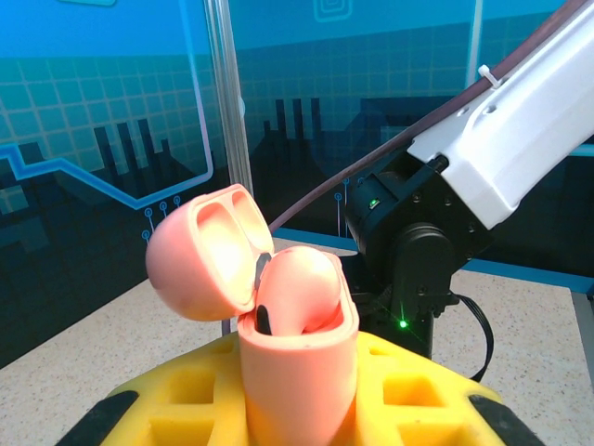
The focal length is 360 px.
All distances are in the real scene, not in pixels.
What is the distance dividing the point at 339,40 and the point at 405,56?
0.423 feet

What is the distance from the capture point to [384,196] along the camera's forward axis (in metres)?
0.207

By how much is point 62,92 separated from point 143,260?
0.318m

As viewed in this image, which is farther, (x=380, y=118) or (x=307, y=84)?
(x=307, y=84)

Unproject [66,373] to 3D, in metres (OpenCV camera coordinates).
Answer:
(-0.316, 0.206, 0.490)

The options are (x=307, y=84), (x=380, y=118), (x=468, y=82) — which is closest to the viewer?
(x=468, y=82)

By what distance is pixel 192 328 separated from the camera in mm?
556

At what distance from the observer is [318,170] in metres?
0.796

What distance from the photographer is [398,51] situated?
2.060 ft

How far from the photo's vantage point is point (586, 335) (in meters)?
0.484

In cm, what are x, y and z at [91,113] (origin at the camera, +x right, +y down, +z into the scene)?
(-33.3, -17.6, 58.1)

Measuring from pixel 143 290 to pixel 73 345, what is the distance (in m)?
0.151

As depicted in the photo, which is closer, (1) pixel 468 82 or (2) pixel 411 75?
(1) pixel 468 82

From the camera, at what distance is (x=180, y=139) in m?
0.743

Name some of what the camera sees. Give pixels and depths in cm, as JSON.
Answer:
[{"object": "open pink case", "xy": [295, 311], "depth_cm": 6.2}]

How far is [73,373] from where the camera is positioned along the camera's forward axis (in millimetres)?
487

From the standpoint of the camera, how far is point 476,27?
56.0 centimetres

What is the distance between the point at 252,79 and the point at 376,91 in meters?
0.282
